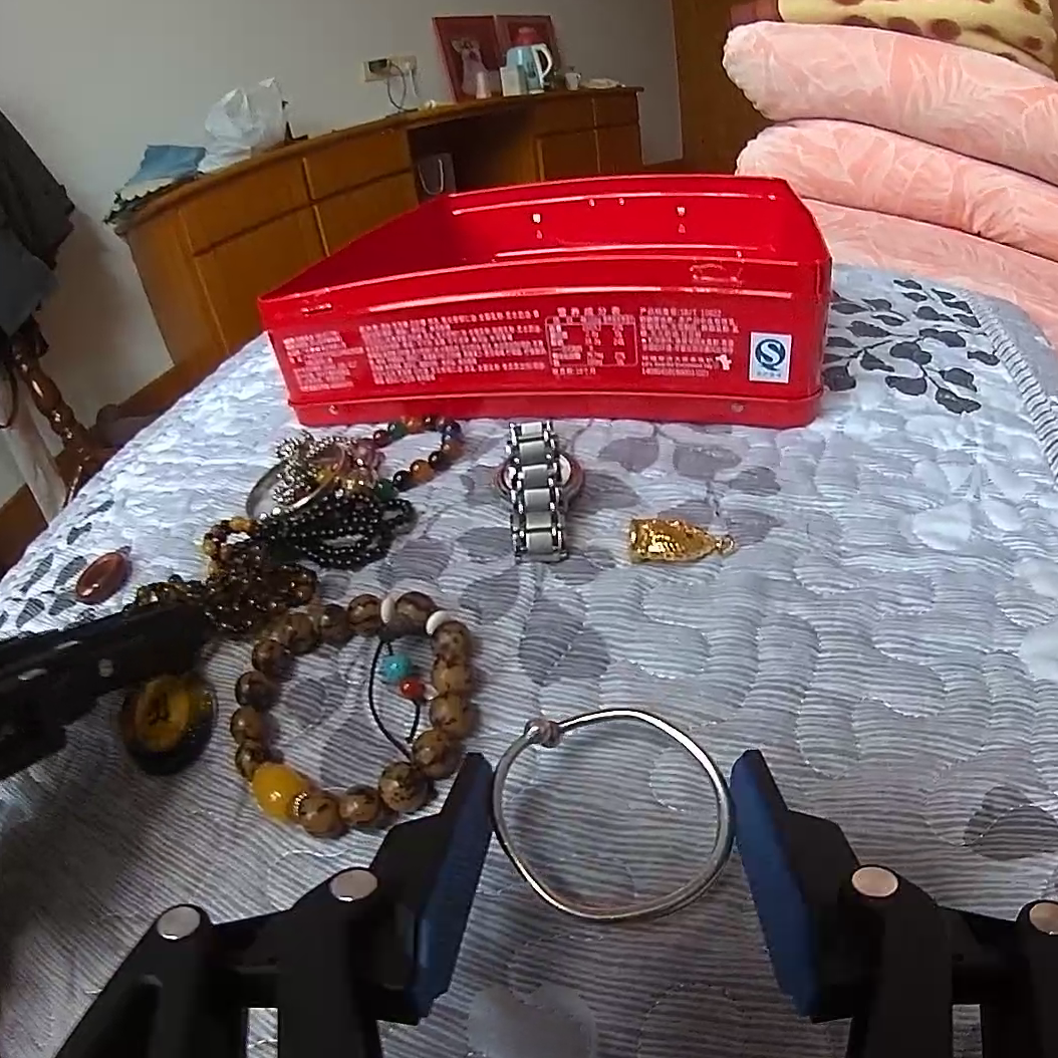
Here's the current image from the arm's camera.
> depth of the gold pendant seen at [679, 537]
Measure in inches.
7.2 in.
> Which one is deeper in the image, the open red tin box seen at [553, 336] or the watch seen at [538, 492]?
The open red tin box.
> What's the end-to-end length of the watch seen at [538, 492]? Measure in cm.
4.3 cm.
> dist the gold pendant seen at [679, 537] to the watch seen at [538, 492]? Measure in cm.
4.5 cm.
